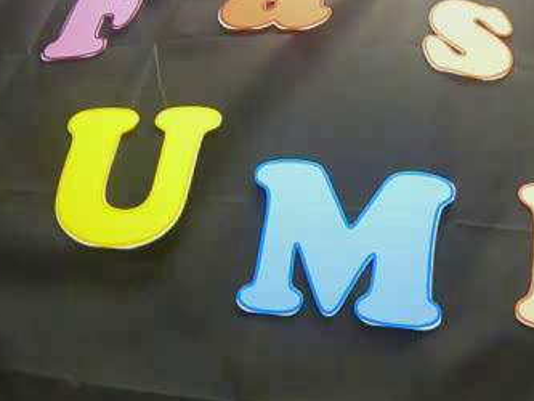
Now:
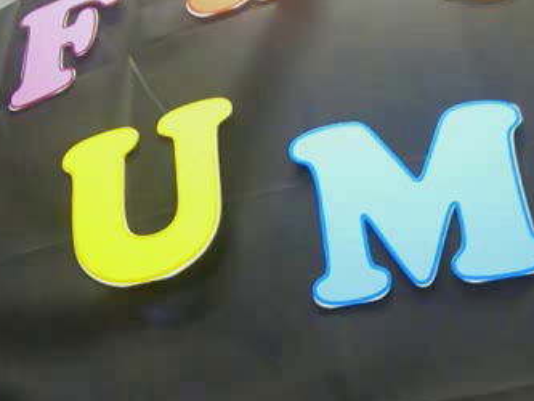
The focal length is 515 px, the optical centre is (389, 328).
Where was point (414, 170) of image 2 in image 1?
[350, 218]
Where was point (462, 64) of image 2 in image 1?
[425, 135]
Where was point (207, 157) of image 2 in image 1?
[187, 158]
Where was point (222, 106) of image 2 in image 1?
[213, 117]
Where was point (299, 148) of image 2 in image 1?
[263, 172]
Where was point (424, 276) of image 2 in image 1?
[329, 307]
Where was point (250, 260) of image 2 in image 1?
[196, 253]
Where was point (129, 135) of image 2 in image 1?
[130, 117]
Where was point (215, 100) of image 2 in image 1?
[210, 110]
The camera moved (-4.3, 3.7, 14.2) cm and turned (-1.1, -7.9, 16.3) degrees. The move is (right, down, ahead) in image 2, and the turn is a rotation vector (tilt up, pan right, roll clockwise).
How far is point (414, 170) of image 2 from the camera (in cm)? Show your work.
Match in image 1: (350, 218)
Lens distortion: too large to triangulate
Depth ≈ 69.1 cm
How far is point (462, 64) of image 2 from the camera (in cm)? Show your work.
Match in image 1: (425, 135)
Lens distortion: too large to triangulate
Depth ≈ 68.4 cm
